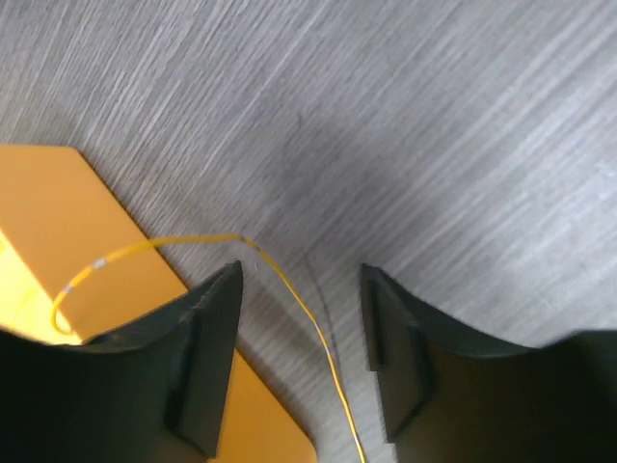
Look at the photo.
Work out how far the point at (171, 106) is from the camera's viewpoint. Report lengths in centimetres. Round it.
17 centimetres.
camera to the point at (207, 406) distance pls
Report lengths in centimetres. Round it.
10 centimetres.
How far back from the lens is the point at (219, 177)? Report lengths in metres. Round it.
0.17 metres.
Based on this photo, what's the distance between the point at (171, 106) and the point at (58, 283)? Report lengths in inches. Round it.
3 inches.
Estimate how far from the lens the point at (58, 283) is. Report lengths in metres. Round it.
0.13 metres.
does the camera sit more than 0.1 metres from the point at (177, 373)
No.
